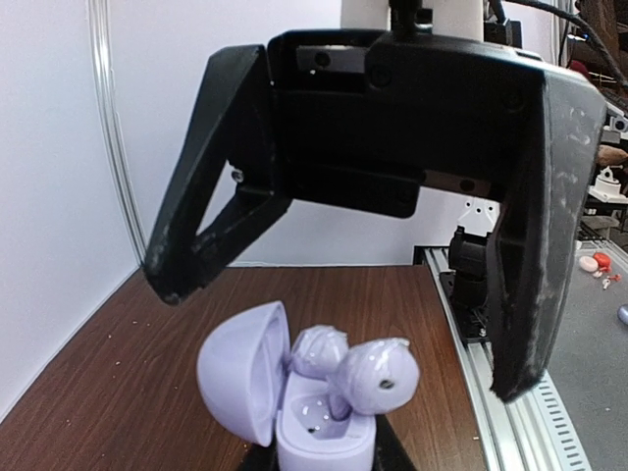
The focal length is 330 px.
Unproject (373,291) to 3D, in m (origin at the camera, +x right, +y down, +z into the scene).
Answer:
(0.094, 0.086, 0.609)

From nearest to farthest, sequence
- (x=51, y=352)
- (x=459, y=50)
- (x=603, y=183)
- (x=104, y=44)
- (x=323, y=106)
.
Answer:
(x=459, y=50), (x=323, y=106), (x=51, y=352), (x=104, y=44), (x=603, y=183)

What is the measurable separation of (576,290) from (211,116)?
708 mm

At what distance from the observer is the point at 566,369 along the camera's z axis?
1.214 feet

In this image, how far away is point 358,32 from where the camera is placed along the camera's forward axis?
9.6 cm

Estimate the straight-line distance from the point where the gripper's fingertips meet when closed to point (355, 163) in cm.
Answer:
8.8

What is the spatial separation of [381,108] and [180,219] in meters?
0.07

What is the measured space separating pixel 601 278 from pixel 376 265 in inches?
20.45

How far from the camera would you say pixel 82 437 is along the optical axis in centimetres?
31.8

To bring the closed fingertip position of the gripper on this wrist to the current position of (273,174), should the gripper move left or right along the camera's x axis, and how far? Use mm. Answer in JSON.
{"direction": "left", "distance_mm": 19}

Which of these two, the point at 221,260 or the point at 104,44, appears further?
the point at 104,44

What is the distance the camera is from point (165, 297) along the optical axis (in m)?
0.07

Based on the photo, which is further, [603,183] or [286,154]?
[603,183]

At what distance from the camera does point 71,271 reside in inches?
21.79

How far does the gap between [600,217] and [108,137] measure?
1675 mm

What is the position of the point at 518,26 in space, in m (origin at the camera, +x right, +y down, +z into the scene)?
(0.251, -0.281, 0.309)

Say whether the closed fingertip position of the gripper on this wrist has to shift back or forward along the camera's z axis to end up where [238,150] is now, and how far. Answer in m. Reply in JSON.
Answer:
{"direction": "forward", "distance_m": 0.018}

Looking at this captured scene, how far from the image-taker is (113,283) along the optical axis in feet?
2.27

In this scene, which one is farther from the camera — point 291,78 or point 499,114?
point 291,78

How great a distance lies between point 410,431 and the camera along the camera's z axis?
1.113ft

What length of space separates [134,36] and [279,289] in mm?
670

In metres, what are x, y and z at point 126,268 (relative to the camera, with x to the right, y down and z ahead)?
(-0.506, 0.058, 0.746)

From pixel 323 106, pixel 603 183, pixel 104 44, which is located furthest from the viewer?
pixel 603 183

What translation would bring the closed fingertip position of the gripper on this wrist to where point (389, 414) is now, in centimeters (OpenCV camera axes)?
(8.0, 15.5, 27.2)

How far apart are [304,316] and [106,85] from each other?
2.306 ft

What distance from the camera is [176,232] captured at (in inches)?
2.78

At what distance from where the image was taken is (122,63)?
1.973ft
